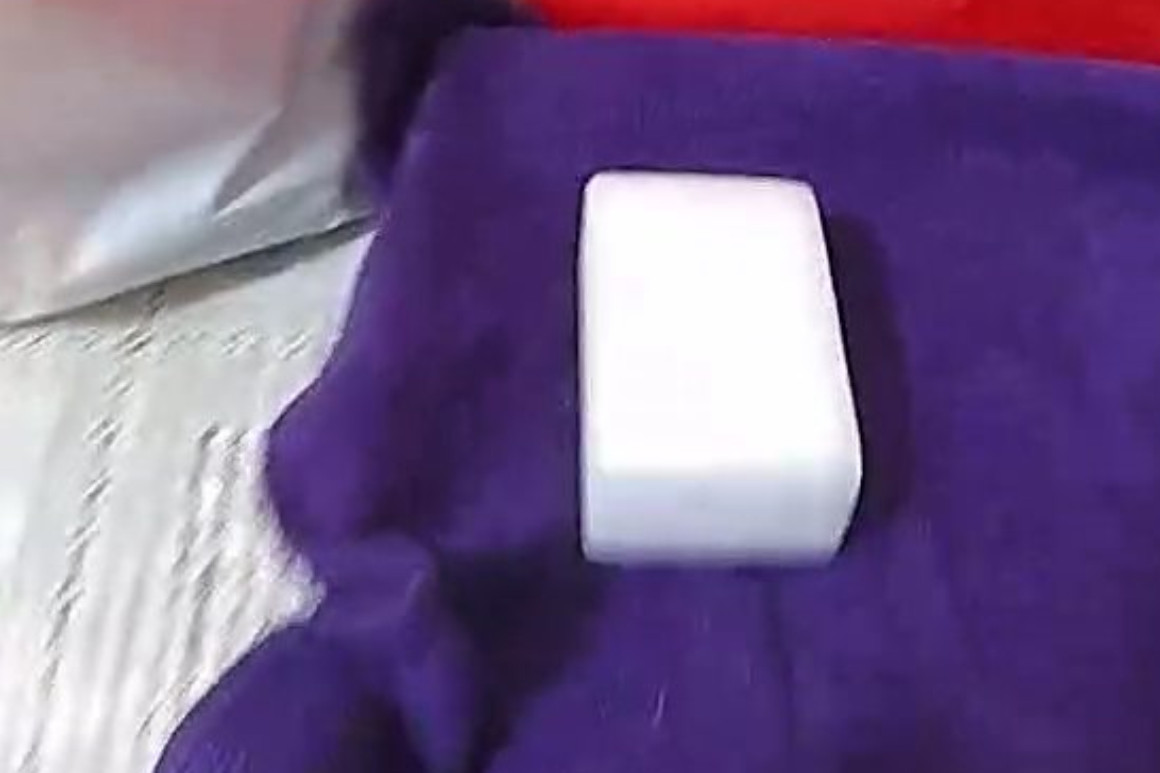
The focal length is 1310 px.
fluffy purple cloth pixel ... (1059,508)
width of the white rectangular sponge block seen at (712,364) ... 5 centimetres
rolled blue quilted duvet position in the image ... not in this picture
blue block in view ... false
